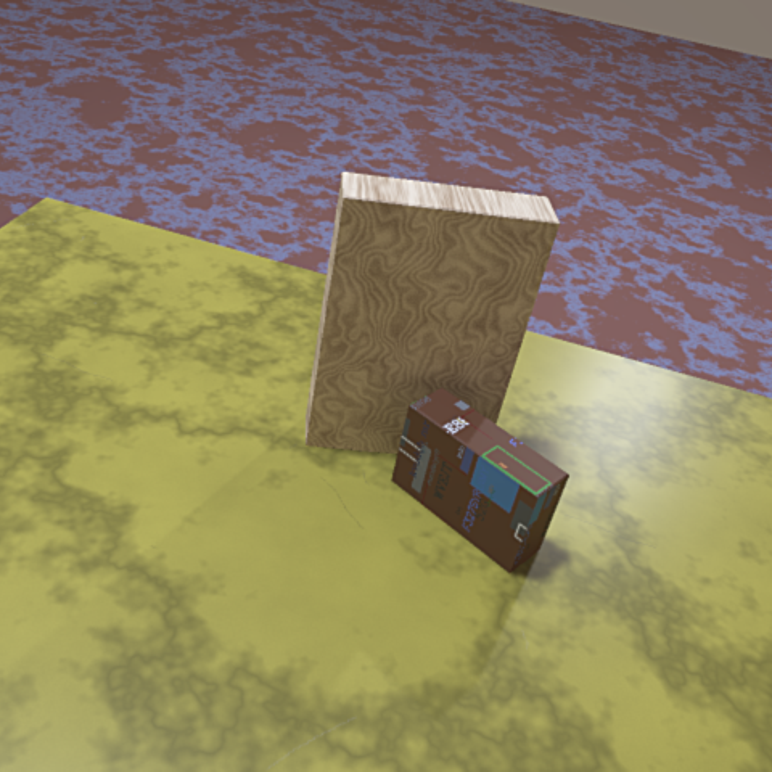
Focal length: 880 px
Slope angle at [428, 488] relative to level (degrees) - 90 deg
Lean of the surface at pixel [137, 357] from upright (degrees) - 90 deg
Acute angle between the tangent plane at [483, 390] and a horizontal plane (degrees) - 90 deg
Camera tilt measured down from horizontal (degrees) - 36 deg
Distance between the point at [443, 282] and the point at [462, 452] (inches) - 3 inches
